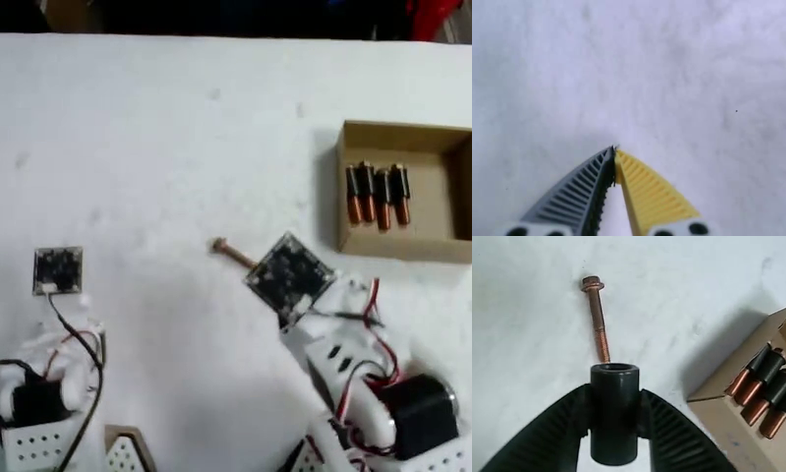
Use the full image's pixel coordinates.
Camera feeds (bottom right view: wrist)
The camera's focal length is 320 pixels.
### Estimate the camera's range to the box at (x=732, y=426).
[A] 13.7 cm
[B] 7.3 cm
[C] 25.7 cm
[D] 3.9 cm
C

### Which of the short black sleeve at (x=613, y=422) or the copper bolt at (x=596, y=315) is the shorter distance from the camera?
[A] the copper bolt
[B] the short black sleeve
B

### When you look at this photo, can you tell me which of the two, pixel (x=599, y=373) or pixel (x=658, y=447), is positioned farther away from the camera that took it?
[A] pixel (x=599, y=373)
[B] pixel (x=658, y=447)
A

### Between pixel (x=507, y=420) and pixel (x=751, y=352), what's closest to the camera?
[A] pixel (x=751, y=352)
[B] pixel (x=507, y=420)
B

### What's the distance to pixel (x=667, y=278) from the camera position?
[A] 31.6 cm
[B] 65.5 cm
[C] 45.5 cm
A

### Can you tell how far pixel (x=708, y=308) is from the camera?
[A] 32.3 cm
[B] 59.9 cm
A

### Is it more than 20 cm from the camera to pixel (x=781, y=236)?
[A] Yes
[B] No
A

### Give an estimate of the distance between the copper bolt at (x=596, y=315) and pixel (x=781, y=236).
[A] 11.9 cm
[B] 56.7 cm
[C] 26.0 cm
C

